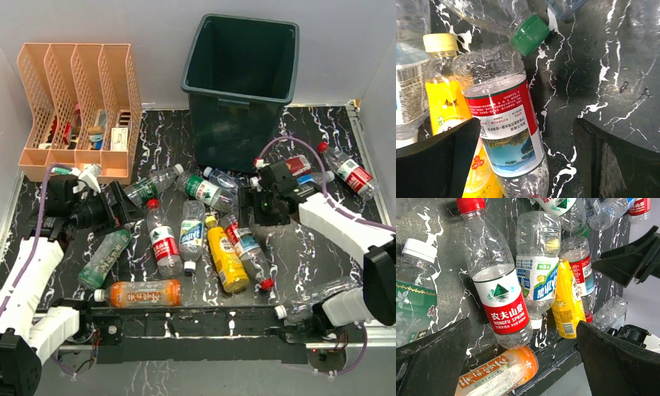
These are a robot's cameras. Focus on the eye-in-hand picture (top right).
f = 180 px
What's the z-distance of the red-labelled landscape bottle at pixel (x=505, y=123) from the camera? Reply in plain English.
The red-labelled landscape bottle at pixel (x=505, y=123) is at a depth of 6.3 inches.

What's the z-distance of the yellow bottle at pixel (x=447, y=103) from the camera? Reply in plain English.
The yellow bottle at pixel (x=447, y=103) is at a depth of 7.1 inches.

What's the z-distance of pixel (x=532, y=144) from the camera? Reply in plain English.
Pixel (x=532, y=144) is at a depth of 6.9 inches.

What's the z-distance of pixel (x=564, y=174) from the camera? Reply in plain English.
Pixel (x=564, y=174) is at a depth of 9.5 inches.

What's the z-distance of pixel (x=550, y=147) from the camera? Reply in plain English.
Pixel (x=550, y=147) is at a depth of 9.1 inches.

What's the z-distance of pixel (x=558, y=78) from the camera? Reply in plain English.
Pixel (x=558, y=78) is at a depth of 7.5 inches.

